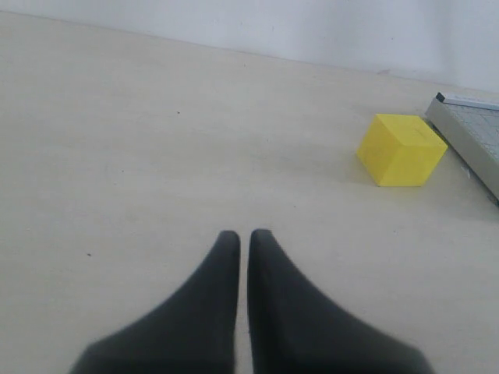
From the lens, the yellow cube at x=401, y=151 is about 41.2cm away.
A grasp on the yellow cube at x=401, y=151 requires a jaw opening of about 8.4cm.
